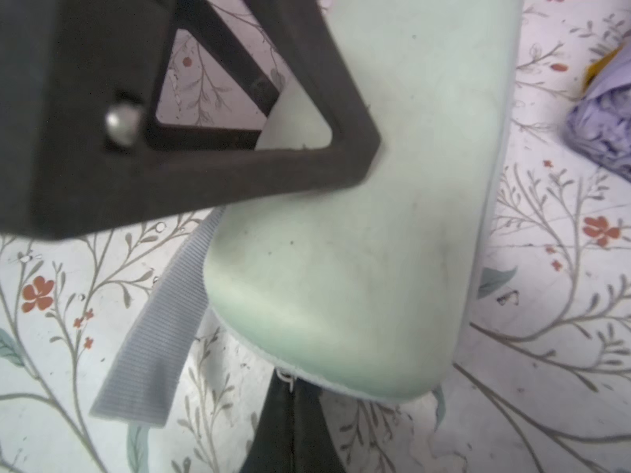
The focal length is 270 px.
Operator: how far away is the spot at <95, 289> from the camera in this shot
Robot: 11.1 centimetres.
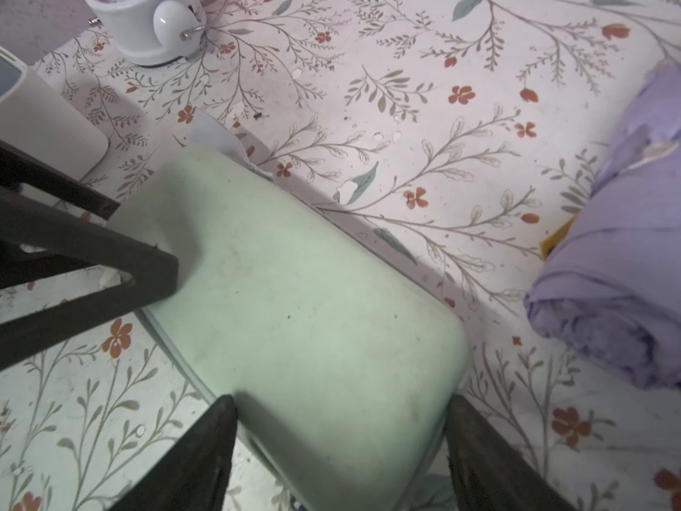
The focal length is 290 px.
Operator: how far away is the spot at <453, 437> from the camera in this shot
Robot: 9.1 centimetres.
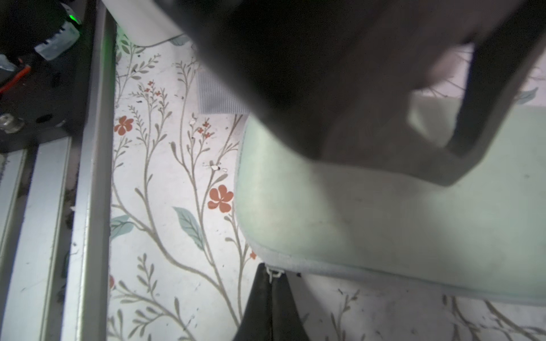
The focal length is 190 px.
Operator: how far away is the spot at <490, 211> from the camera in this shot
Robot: 9.0 centimetres.
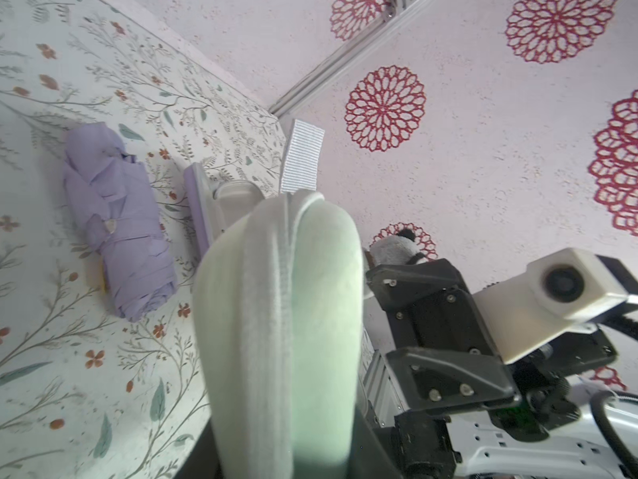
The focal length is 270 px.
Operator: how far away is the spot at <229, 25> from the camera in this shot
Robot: 51.7 centimetres.
